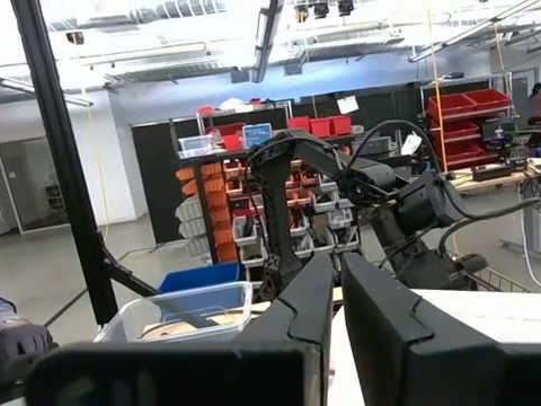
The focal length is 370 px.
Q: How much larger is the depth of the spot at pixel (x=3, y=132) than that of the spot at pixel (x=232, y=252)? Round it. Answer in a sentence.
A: Along the optical axis, the spot at pixel (x=3, y=132) is offset behind the spot at pixel (x=232, y=252) by 2.4 m.
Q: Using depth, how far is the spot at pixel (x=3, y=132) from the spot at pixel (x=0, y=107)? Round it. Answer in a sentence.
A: The vector from the spot at pixel (x=3, y=132) to the spot at pixel (x=0, y=107) has a length of 0.3 m.
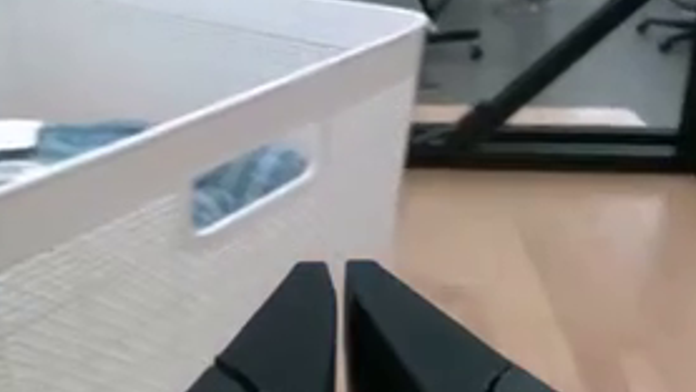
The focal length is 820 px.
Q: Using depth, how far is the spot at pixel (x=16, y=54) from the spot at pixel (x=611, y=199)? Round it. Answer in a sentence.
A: The vector from the spot at pixel (x=16, y=54) to the spot at pixel (x=611, y=199) has a length of 0.5 m.
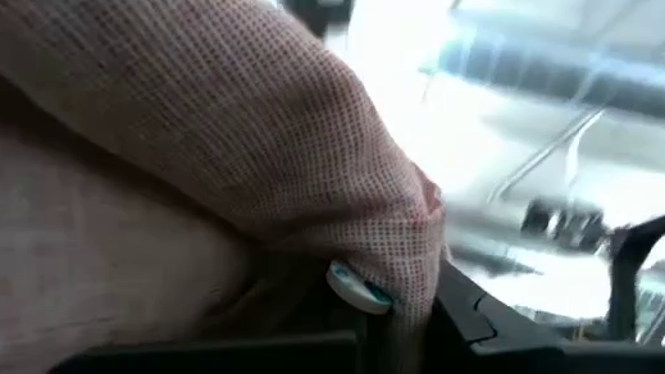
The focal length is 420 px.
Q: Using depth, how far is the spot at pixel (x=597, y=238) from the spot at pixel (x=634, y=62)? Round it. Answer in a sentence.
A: The vector from the spot at pixel (x=597, y=238) to the spot at pixel (x=634, y=62) has a length of 2.0 m.
